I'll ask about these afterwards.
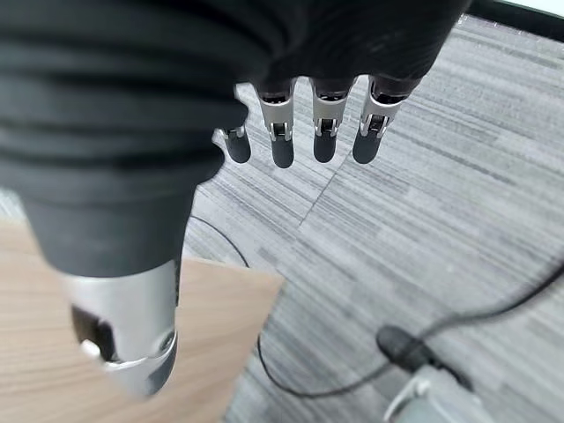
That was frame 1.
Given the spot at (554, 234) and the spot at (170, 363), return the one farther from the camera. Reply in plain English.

Checking the spot at (554, 234) against the spot at (170, 363), the farther from the camera turns out to be the spot at (554, 234).

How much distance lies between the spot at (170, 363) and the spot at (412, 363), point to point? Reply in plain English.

Taking depth into account, the spot at (170, 363) and the spot at (412, 363) are 59.8 centimetres apart.

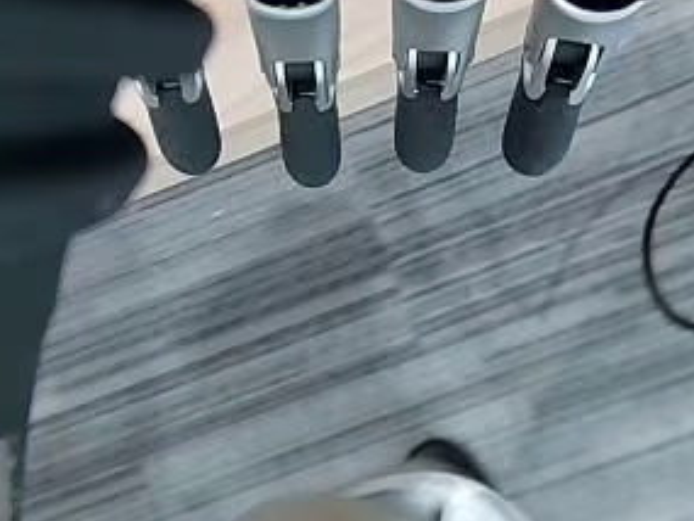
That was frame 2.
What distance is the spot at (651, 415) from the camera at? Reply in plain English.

The spot at (651, 415) appears at a camera distance of 62.9 centimetres.

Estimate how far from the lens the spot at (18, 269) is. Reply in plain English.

From the lens, the spot at (18, 269) is about 6.6 centimetres away.

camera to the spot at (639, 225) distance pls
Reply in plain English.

The camera sees the spot at (639, 225) at a depth of 65.4 centimetres.

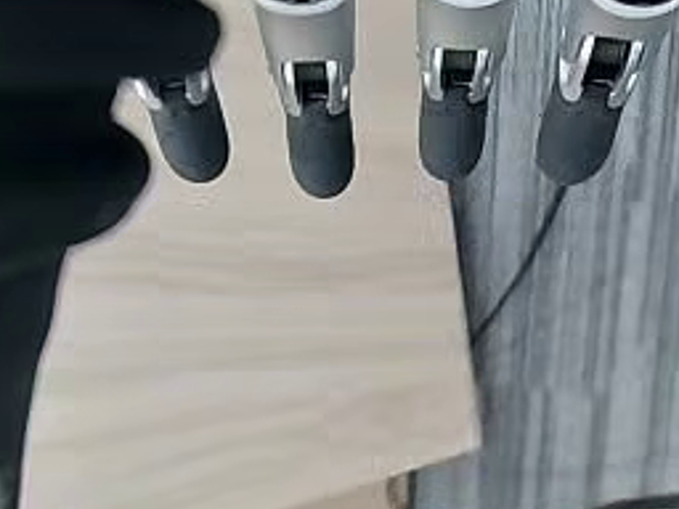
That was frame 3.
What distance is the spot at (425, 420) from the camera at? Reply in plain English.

From the viewpoint of this photo, the spot at (425, 420) is 78.5 centimetres away.

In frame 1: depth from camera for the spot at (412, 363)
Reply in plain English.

The camera depth at the spot at (412, 363) is 57.3 centimetres.

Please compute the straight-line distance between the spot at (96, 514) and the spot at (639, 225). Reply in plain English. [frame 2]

distance from the spot at (96, 514) to the spot at (639, 225) is roughly 51.6 centimetres

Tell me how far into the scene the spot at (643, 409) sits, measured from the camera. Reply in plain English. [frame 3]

The estimated depth of the spot at (643, 409) from the camera is 73.6 centimetres.

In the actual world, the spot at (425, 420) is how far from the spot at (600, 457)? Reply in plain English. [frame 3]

The spot at (600, 457) lies at a distance from the spot at (425, 420) of about 15.9 centimetres.

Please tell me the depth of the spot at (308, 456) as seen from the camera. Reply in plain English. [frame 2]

The z-distance from the camera to the spot at (308, 456) is 63.8 centimetres.

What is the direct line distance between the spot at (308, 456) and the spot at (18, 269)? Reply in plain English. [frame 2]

The distance separating the spot at (308, 456) and the spot at (18, 269) is roughly 59.5 centimetres.

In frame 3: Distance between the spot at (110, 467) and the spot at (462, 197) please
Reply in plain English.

The vector from the spot at (110, 467) to the spot at (462, 197) has a length of 44.9 centimetres.

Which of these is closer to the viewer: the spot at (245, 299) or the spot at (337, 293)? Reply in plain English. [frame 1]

In the depth comparison of the spot at (245, 299) and the spot at (337, 293), the closer one is the spot at (245, 299).

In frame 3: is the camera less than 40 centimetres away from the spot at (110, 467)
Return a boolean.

false

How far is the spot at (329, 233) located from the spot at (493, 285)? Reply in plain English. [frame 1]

distance from the spot at (329, 233) to the spot at (493, 285) is roughly 34.1 centimetres

